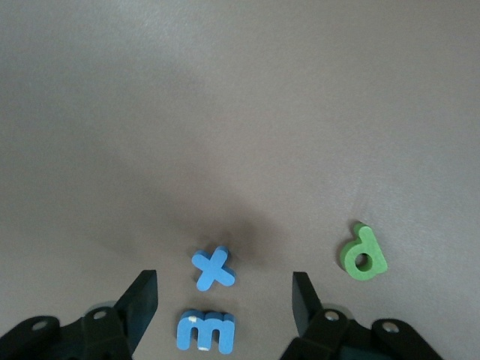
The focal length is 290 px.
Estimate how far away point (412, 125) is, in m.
0.174
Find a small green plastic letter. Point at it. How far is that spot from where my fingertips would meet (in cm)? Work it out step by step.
Where the fingertips would meet: pixel (224, 293), depth ≈ 16.4 cm
Small green plastic letter: pixel (364, 245), depth ≈ 17.6 cm
Forward = object depth - fingertip depth = 17.6 - 16.4 = 1.2 cm
Right of the fingertips ≈ 8.4 cm
Down from the fingertips ≈ -2.4 cm
Total distance = √(forward² + right² + down²) = √(1.2² + 8.4² + (-2.4)²) = 8.8 cm
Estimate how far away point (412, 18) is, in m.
0.166
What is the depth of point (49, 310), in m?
0.193
